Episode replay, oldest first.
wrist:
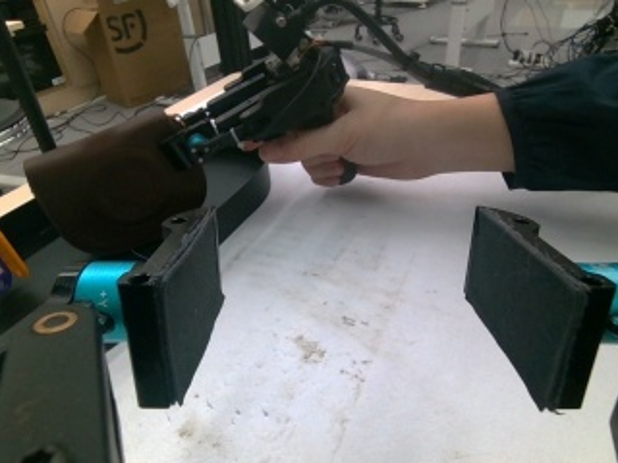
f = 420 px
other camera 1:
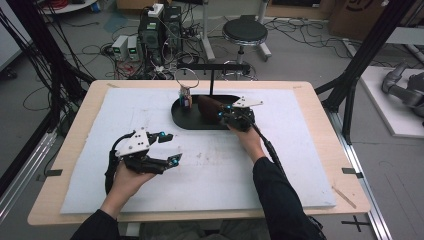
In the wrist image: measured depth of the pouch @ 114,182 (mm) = 284
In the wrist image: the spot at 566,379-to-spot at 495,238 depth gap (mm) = 22
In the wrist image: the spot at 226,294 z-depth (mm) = 282
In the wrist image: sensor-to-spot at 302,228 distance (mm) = 334
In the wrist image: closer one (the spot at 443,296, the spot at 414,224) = spot at 443,296
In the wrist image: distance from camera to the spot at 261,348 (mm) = 244
